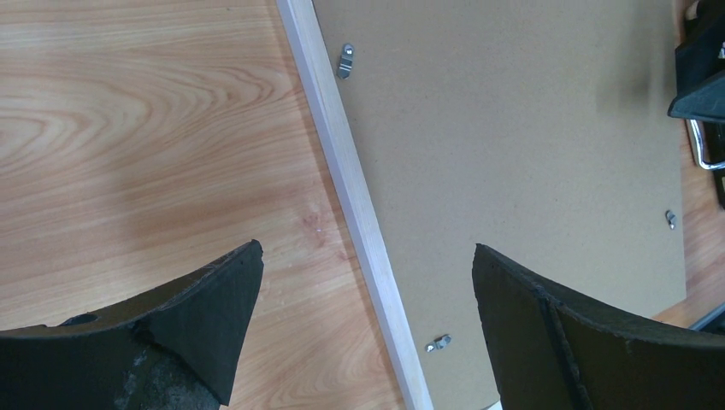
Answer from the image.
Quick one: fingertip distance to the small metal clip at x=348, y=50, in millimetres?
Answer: 160 millimetres
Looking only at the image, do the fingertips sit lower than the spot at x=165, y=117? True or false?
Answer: true
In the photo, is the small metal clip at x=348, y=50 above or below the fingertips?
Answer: above
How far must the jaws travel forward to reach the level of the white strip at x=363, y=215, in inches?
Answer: 3.1 inches
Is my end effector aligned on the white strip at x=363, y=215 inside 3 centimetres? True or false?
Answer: false
